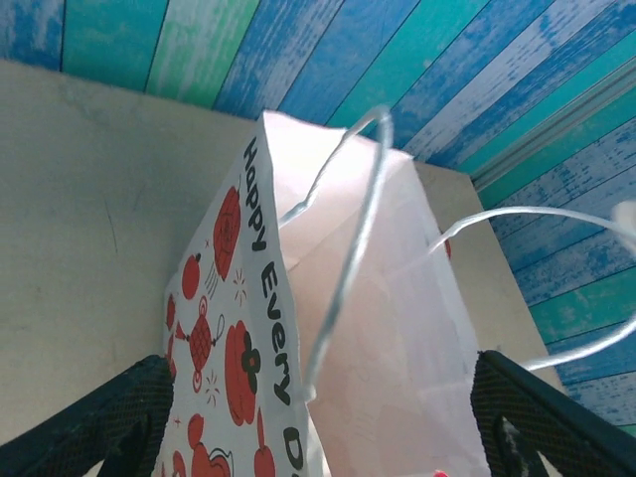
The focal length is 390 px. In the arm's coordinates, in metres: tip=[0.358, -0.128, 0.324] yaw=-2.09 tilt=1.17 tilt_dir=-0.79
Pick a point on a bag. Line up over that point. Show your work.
Bag: pixel (390, 409)
Where the gripper would land: (120, 470)
Offset right in the picture ≈ 0.130 m
Offset up in the picture ≈ 0.027 m
Picture right, in the arm's axes = (cos(yaw), sin(yaw)) = (cos(-2.09), sin(-2.09)) = (-0.496, -0.868)
Picture up, in the arm's axes = (-sin(yaw), cos(yaw)) = (0.868, -0.496)
Move = offset right × picture right + offset up × picture up = 0.130 × (-0.496, -0.868) + 0.027 × (0.868, -0.496) = (-0.041, -0.126) m
Target = tip + move = (0.358, -0.128) + (-0.041, -0.126) = (0.317, -0.254) m
Distance to move = √((-0.041)² + (-0.126)²) = 0.133 m
Lined up before the move (within 0.02 m)? 0.133 ≥ 0.02, so no
